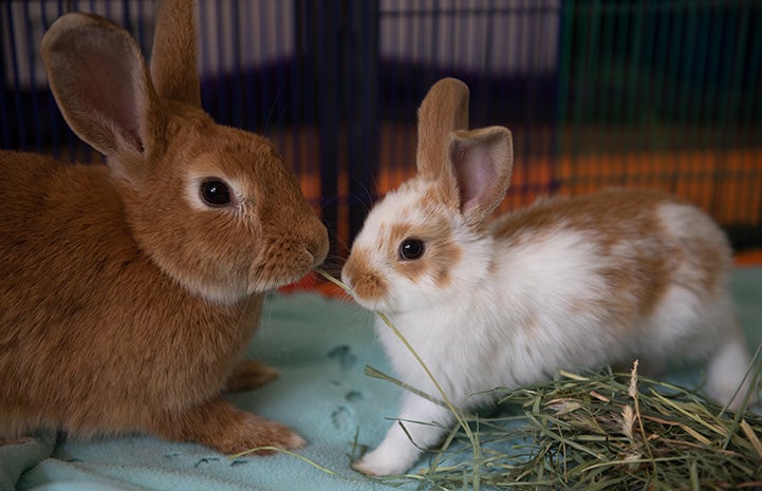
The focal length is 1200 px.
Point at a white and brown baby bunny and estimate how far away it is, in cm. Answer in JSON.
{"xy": [530, 281], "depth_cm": 68.7}
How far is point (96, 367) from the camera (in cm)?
66.3
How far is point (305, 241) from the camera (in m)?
0.664
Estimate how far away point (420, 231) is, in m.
0.667
